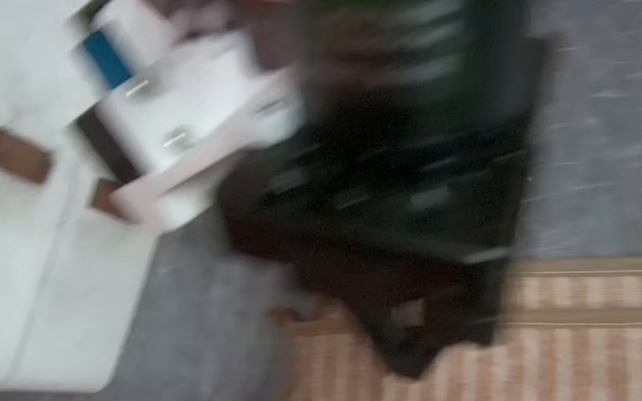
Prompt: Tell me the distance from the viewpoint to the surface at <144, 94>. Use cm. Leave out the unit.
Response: 15.2

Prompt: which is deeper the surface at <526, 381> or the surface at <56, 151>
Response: surface at <56, 151>

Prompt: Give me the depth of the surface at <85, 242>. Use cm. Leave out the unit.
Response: 32.7

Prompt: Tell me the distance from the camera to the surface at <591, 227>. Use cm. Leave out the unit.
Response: 23.4

